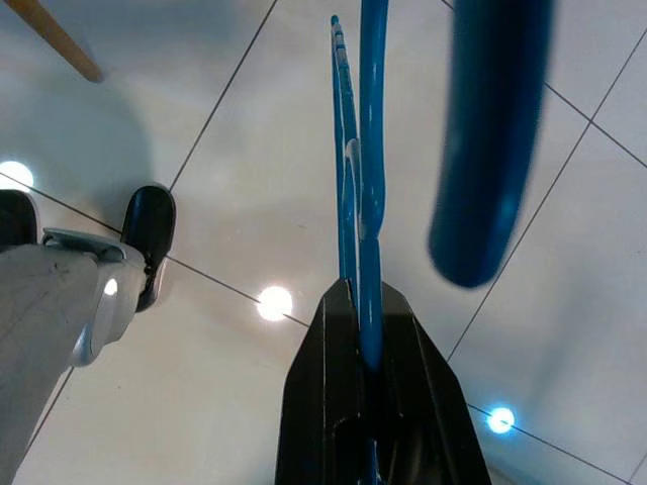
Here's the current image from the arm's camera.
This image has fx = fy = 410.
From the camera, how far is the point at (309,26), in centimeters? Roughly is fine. The point at (309,26) sits about 59 cm away.
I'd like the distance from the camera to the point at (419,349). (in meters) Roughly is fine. Looks like 0.07 m.
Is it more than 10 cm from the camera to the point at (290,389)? no
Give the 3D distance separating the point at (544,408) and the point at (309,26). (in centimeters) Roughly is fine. ~83 cm
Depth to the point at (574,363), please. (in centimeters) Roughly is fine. It's about 82 cm away.
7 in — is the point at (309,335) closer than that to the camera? yes
